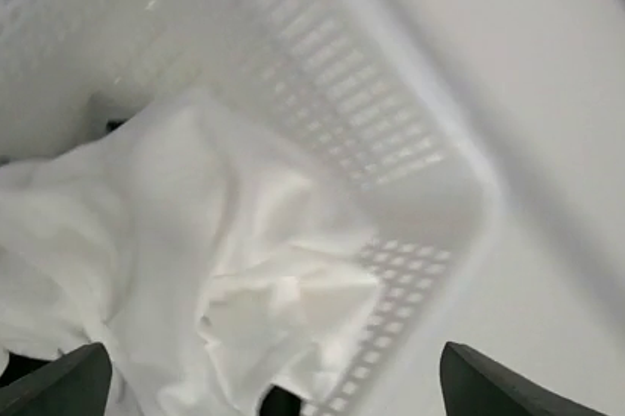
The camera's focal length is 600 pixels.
Is 10cm more than the distance from the fingertips to the white basket at column 65, row 9? -> No
How far should I advance the hand so its fingertips are level with the white garment at column 190, row 245? -> 7.1cm
Tell me whether the white garment at column 190, row 245 sits left of the fingers. -> Yes
